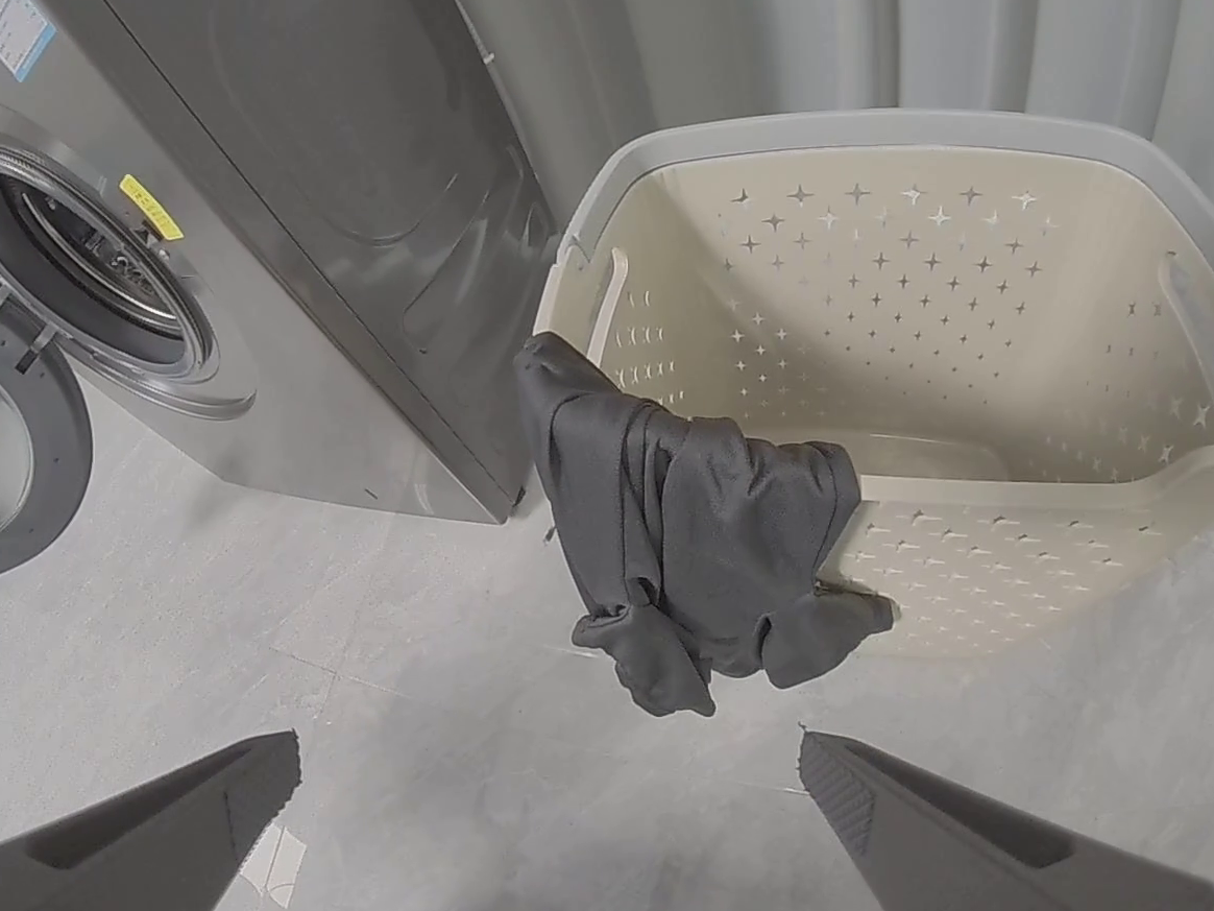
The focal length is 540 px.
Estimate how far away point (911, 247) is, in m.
0.336
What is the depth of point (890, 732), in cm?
38.7
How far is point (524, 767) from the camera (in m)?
0.492
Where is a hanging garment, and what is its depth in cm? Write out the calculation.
Pixel: (694, 543)
Edges: (558, 539), (855, 471)
Size in pixels = √((855 − 558)² + (539 − 471)²) = 305 px
True size ≈ 14.1 cm
Distance from the camera = focal length × true size ÷ size in pixels = 540 × 14.1 ÷ 305 = 25.0 cm
